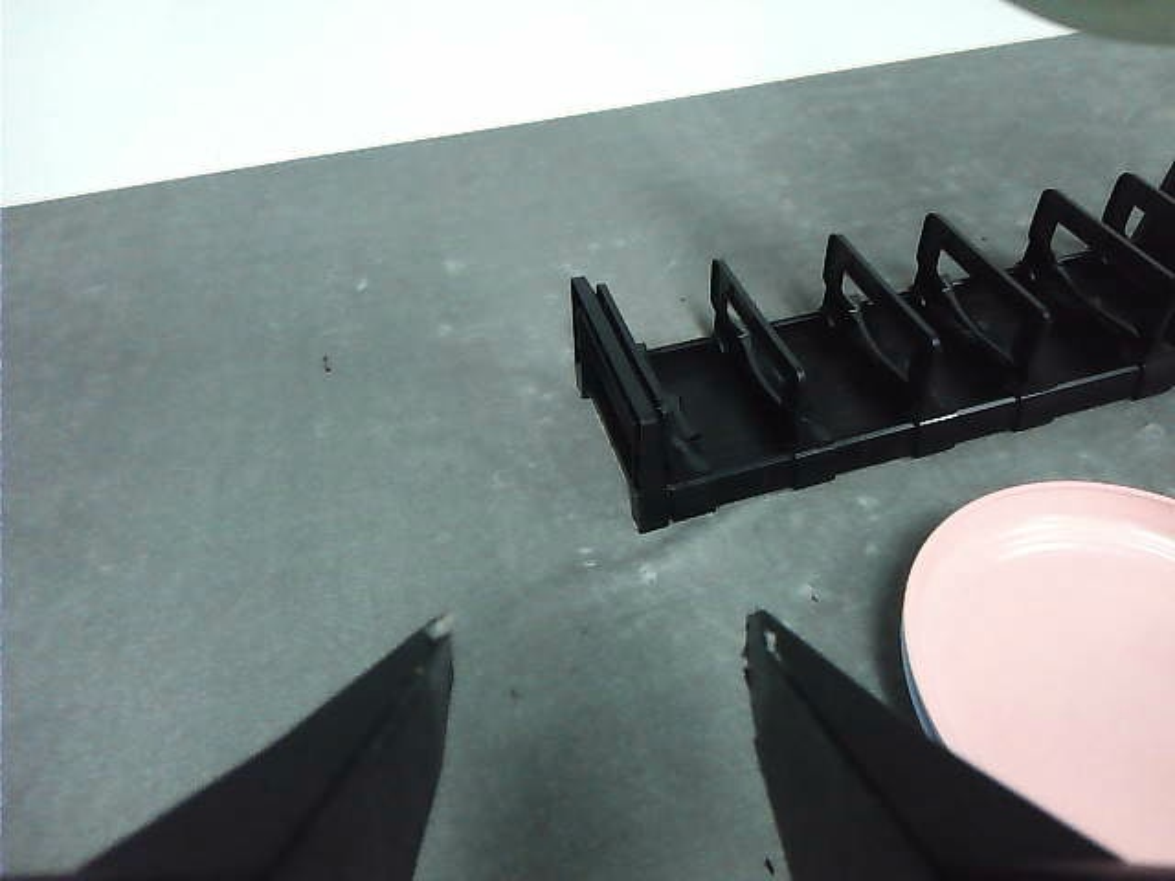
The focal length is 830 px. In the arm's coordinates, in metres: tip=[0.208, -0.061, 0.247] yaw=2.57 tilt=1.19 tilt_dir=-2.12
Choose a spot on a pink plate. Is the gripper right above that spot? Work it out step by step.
Pink plate: pixel (1038, 615)
Spot straight below the gripper: below the image
Gap right in the image: about 0.182 m
Gap up in the image: about 0.152 m
Image right, in the arm's axes = (cos(yaw), sin(yaw)) = (cos(2.57), sin(2.57)) = (-0.841, 0.541)
Image up, in the arm's axes = (-sin(yaw), cos(yaw)) = (-0.541, -0.841)
Move = gap right * image right + gap up * image up = 0.182 * (-0.841, 0.541) + 0.152 * (-0.541, -0.841) = (-0.235, -0.029) m
New position = tip + move = (0.208, -0.061) + (-0.235, -0.029) = (-0.027, -0.090) m
Length of the move = sqrt((-0.235)^2 + (-0.029)^2) = 0.237 m
Lined up (within 0.02 m)? 0.237 >= 0.02, so no
